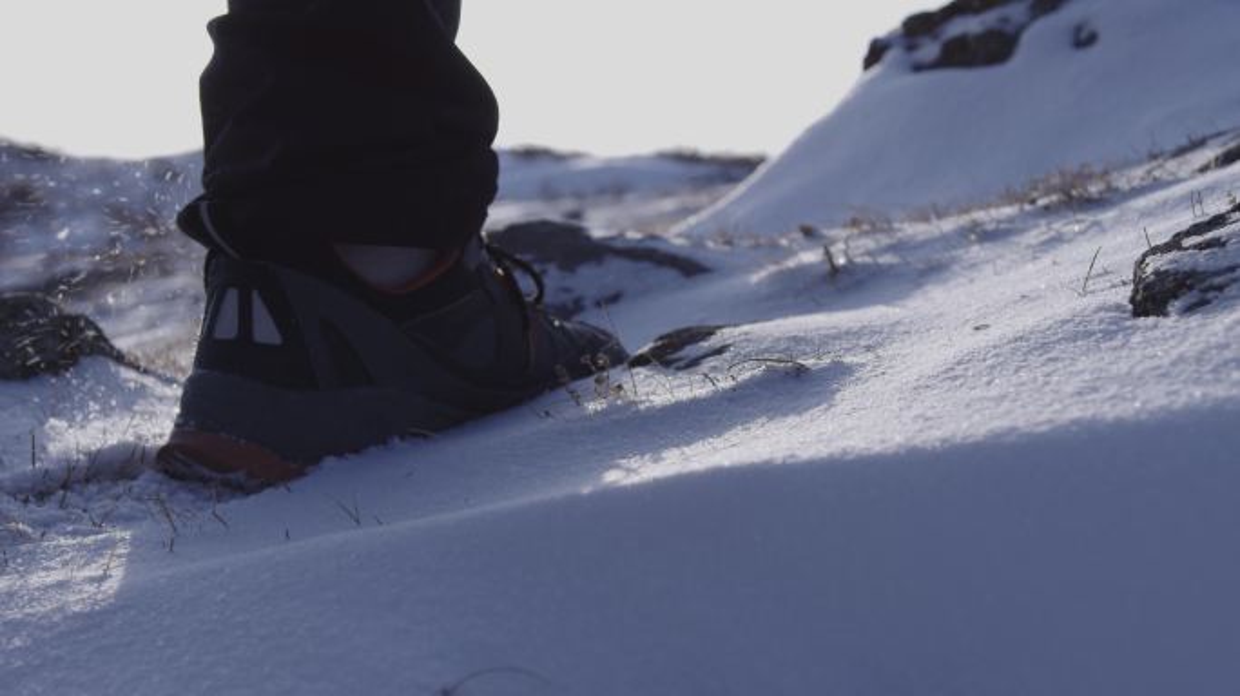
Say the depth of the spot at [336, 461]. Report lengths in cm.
90.8 centimetres from the camera.
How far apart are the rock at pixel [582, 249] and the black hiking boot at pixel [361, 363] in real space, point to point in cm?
Around 114.4 centimetres.
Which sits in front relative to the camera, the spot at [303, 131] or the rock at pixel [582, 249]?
The spot at [303, 131] is nearer the lens.
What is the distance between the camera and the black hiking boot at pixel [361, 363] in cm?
Close to 91.7 centimetres.
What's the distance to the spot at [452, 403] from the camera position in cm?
Approximately 95.4 centimetres.
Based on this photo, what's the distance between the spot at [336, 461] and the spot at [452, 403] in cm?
Looks like 8.6 centimetres.
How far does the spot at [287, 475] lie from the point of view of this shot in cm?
Roughly 88.9 centimetres.
